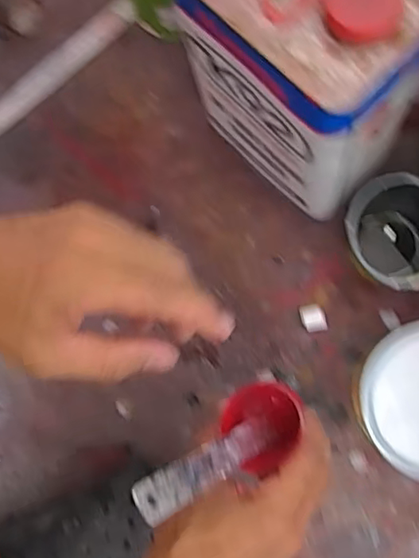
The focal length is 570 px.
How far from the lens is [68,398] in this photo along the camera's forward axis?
0.584 m

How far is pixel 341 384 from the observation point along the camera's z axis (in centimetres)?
54.8

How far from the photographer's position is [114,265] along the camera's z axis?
0.296 metres

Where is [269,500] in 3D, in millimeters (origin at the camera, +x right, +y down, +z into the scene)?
(38, 137, 350)

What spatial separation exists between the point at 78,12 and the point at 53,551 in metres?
0.559

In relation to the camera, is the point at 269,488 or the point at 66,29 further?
the point at 66,29

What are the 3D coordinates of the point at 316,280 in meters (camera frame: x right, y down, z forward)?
(0.107, 0.001, 0.561)

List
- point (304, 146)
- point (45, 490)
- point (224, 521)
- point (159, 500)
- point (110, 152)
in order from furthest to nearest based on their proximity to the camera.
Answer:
point (110, 152) → point (45, 490) → point (304, 146) → point (224, 521) → point (159, 500)

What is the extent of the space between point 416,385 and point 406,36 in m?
0.273

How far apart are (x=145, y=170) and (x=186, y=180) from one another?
47 mm

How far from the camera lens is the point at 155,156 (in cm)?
62.3

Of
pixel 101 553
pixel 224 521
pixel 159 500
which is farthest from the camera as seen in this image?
pixel 101 553

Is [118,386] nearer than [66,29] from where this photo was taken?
Yes

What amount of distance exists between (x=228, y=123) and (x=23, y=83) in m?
0.265

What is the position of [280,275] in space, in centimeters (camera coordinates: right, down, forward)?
(7.3, -0.4, 57.7)

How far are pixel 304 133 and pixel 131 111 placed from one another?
0.291 meters

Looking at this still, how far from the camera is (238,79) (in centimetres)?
41.6

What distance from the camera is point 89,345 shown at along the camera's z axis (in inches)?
12.05

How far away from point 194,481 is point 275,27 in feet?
0.896

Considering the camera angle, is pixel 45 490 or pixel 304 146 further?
pixel 45 490

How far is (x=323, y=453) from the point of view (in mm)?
386

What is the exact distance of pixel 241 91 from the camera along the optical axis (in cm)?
43.1

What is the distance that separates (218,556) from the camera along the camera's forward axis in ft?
1.115
